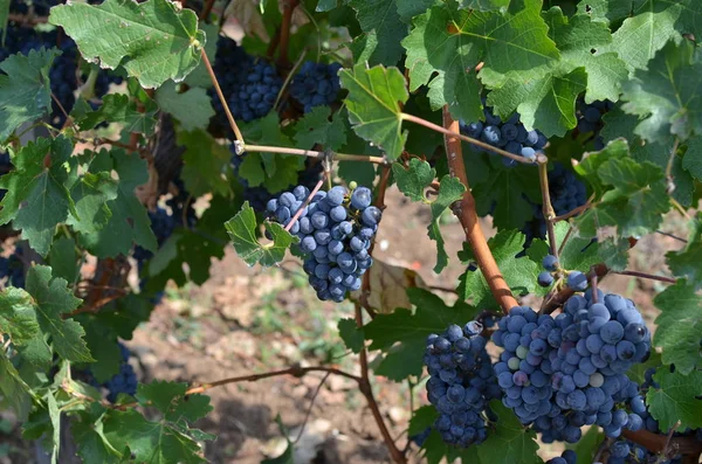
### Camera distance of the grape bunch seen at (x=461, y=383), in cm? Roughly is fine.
121 cm

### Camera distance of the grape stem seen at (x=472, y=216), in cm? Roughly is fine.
118 cm

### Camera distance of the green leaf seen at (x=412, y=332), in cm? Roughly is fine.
142 cm

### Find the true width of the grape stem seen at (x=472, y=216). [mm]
15 mm

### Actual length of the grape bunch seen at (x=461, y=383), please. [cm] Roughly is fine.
11 cm

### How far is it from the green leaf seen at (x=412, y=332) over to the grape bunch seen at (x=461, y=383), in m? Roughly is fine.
0.22 m

